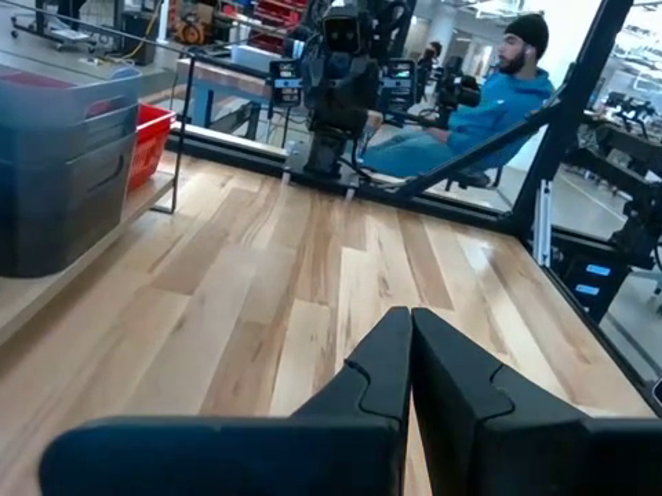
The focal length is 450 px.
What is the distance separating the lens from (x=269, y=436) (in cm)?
3.5

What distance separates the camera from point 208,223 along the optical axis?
0.545 metres

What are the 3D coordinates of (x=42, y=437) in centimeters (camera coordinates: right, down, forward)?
(-16.0, 10.6, 26.3)

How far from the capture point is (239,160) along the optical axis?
76.4cm

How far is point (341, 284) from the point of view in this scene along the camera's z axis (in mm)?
485

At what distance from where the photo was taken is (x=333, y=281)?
487 mm

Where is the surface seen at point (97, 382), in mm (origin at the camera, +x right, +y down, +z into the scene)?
(-150, 87, 304)

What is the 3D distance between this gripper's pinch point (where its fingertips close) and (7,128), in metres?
0.258

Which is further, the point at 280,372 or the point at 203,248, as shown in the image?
the point at 203,248

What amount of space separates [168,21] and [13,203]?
13.270ft

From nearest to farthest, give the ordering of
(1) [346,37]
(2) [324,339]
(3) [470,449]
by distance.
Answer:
(3) [470,449] < (2) [324,339] < (1) [346,37]

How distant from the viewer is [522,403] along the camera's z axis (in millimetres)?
59

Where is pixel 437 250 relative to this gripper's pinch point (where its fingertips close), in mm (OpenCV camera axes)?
(134, -17, 530)

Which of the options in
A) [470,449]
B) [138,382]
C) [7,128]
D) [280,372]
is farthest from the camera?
[280,372]

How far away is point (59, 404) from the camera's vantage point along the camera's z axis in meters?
0.284

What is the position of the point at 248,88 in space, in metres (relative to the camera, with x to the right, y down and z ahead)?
(-0.313, -0.617, 1.773)

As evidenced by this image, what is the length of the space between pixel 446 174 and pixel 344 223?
0.739ft

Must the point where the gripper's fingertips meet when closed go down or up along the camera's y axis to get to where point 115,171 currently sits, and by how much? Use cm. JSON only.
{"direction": "up", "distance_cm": 7.9}

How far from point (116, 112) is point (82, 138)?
0.150 ft

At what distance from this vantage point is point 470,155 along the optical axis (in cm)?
73.6

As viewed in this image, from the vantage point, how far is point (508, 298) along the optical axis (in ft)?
1.804

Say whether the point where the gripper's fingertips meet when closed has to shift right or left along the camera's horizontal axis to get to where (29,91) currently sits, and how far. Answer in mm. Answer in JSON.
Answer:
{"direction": "left", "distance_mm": 181}

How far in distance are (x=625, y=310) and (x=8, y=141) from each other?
11.218ft

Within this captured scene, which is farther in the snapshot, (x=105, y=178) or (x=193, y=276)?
(x=193, y=276)

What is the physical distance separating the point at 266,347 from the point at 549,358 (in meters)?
0.293

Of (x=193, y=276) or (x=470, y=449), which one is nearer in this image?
(x=470, y=449)

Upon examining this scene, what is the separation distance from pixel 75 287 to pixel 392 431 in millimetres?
410
